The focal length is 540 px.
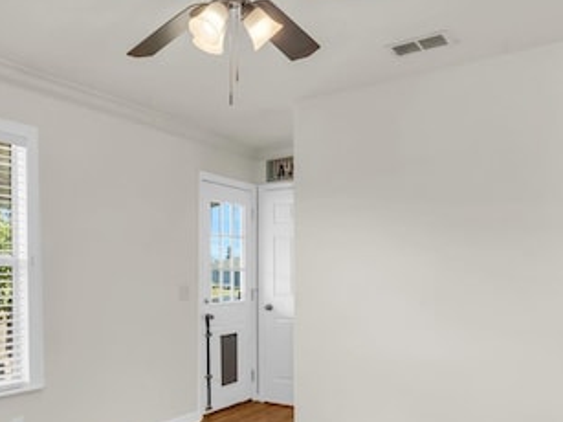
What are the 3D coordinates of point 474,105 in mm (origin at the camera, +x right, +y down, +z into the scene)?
(1062, -580, 3532)

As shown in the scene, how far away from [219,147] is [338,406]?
8.11 feet

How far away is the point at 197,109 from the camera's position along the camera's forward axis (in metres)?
4.13

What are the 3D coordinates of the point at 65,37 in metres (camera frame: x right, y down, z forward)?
(-1.13, -0.90, 2.78)

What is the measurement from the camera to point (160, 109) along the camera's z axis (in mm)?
4071

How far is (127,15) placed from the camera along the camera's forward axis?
2.60 meters

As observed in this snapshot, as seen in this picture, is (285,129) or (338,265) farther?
(285,129)

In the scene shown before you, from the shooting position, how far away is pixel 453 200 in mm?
3529

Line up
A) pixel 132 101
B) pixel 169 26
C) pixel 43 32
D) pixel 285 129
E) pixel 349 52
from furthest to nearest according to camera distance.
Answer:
1. pixel 285 129
2. pixel 132 101
3. pixel 349 52
4. pixel 43 32
5. pixel 169 26

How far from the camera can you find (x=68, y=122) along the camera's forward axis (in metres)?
3.47

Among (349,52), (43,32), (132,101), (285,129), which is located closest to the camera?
(43,32)

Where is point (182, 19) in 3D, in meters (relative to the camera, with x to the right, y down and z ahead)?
(-0.39, -0.72, 2.13)

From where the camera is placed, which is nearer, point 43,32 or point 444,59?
point 43,32

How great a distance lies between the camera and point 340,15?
2804mm

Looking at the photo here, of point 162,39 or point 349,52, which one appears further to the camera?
point 349,52

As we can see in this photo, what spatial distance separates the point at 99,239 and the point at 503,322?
8.34ft

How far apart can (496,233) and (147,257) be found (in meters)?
2.30

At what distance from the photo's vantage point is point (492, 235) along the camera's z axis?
3.41 m

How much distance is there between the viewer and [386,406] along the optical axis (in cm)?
356

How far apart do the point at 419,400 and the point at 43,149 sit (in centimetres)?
283

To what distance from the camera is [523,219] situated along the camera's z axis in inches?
132

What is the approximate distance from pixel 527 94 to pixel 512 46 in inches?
10.6

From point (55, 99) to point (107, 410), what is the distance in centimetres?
214
